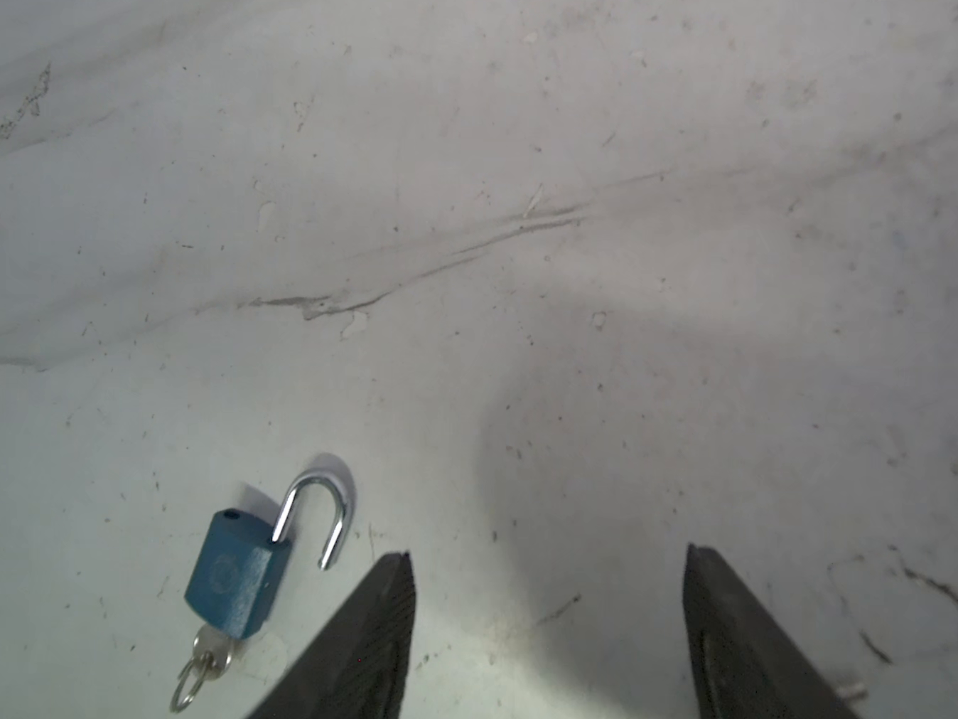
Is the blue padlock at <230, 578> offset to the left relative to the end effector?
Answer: Yes
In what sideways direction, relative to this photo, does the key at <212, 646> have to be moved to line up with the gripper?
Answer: Right
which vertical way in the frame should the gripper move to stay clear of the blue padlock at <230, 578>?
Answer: Up
